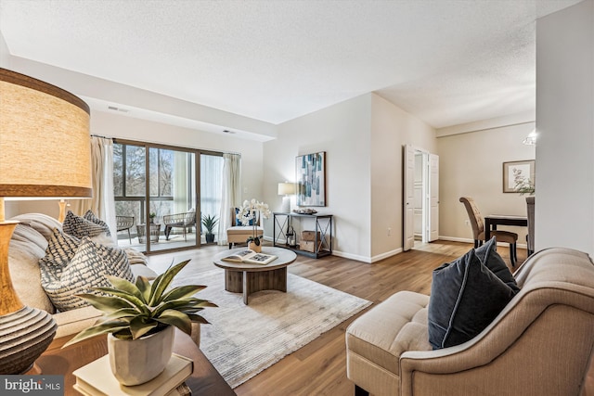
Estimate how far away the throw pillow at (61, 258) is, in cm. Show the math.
Edge pixels: (66, 233), (44, 282)
Actual size ≈ 25.0 cm
Size in pixels = sqrt((66 - 44)^2 + (282 - 233)^2) = 54 px
Focal length ≈ 240 px
Depth = focal length * actual size / size in pixels = 240 * 25.0 / 54 = 111.1 cm
